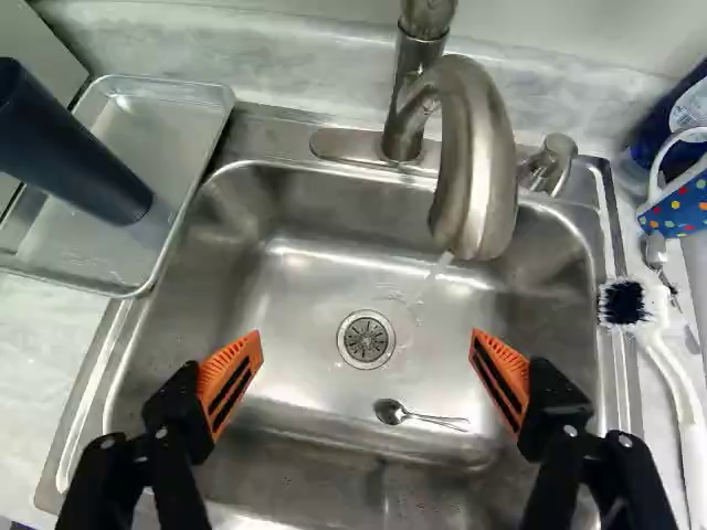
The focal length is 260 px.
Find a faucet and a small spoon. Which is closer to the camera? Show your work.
Faucet: pixel (477, 166), depth ~ 14.4 cm
Small spoon: pixel (420, 415), depth ~ 46.7 cm
Compare the depths: 14.4 < 46.7
Answer: faucet
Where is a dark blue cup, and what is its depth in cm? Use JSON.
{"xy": [70, 149], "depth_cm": 24.1}
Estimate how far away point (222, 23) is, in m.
0.33
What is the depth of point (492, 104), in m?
0.15
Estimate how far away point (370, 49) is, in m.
0.33
